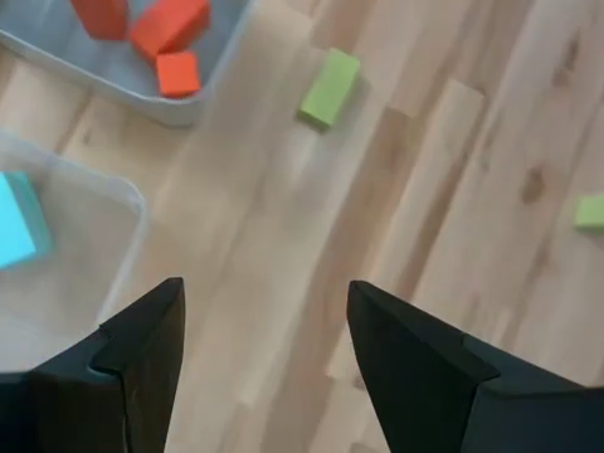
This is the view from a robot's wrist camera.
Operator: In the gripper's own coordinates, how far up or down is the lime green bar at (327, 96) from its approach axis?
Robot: 45 millimetres up
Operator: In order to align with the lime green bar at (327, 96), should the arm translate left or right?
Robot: right
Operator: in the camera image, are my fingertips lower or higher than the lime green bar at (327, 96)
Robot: lower
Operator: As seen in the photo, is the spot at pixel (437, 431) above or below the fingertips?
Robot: below
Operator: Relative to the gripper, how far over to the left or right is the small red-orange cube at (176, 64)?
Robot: 59 millimetres to the left
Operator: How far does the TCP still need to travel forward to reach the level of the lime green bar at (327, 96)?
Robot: about 251 millimetres
